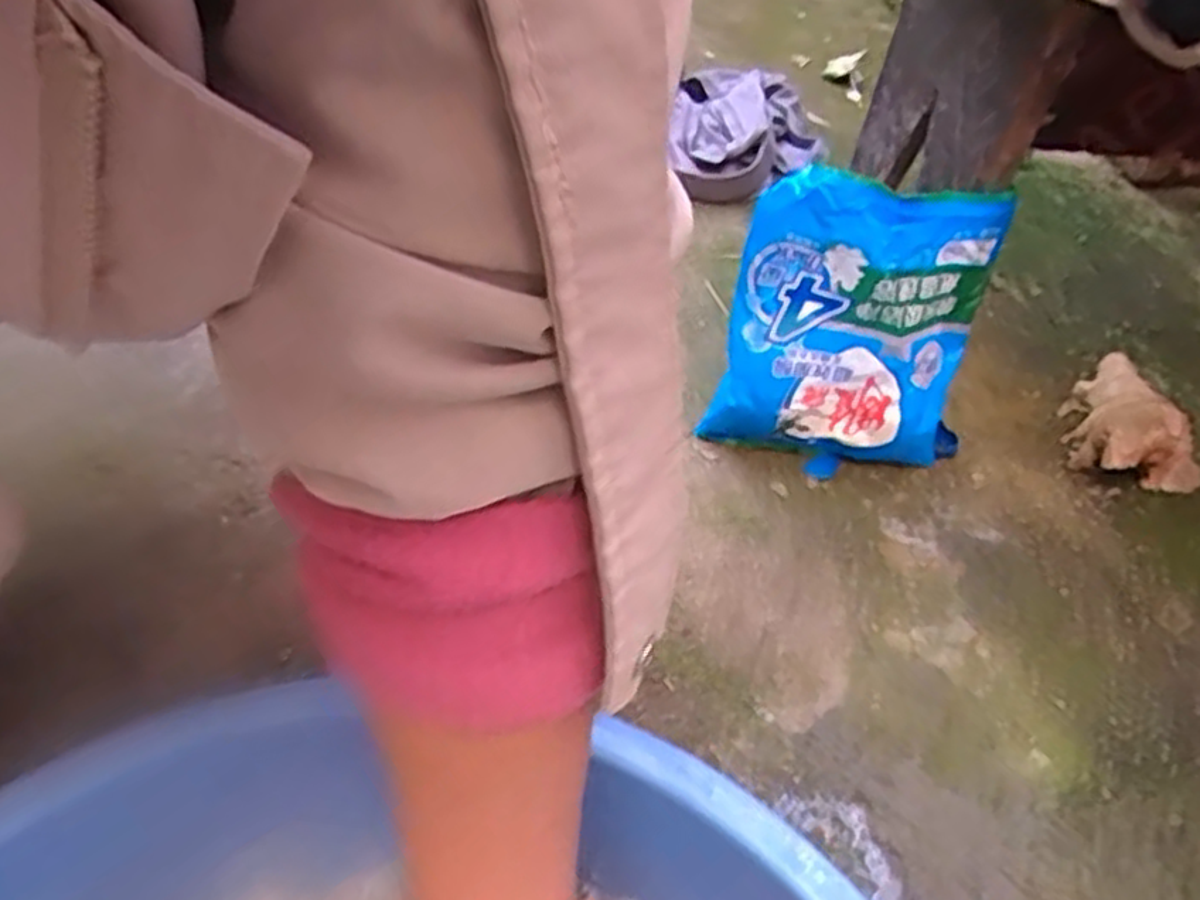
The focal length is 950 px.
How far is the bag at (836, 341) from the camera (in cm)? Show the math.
Edge pixels: (888, 187), (816, 479)
Physical size ≈ 18.1 cm
Apparent size = √((888 - 816)² + (479 - 187)²) = 301 px
Distance from the camera = focal length · physical size / apparent size = 950 · 18.1 / 301 = 57.1 cm
